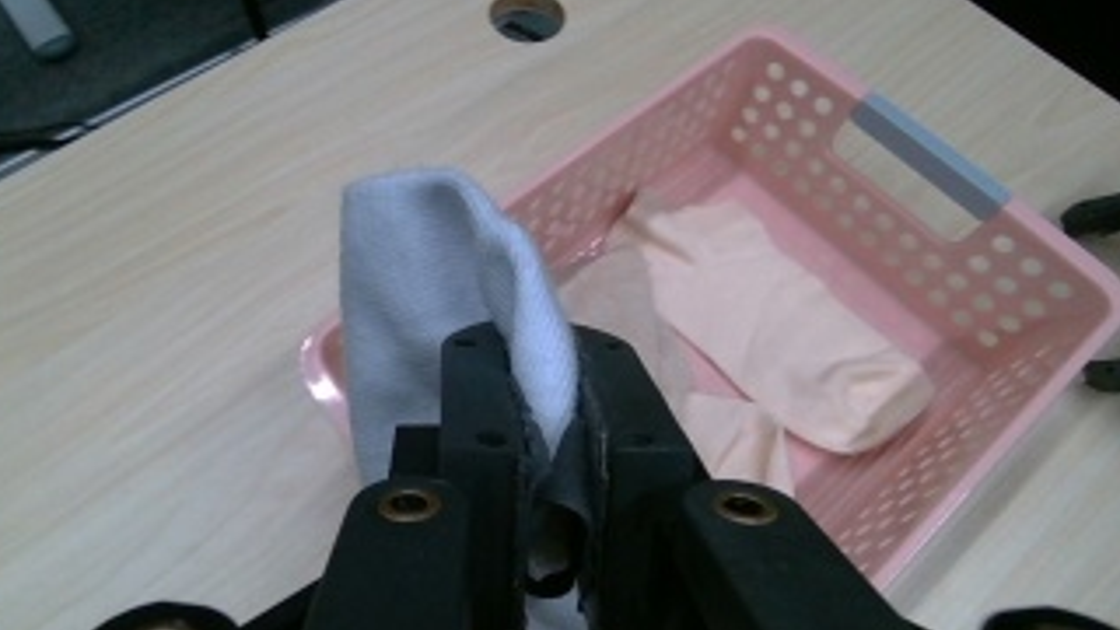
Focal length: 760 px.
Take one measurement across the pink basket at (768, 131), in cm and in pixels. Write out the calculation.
Real size ≈ 21.2 cm
Edge pixels: (656, 98), (1009, 444)
Apparent size = √((1009 − 656)² + (444 − 98)²) = 494 px
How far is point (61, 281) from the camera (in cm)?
40.6
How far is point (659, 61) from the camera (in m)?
0.486
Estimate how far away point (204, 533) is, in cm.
35.2
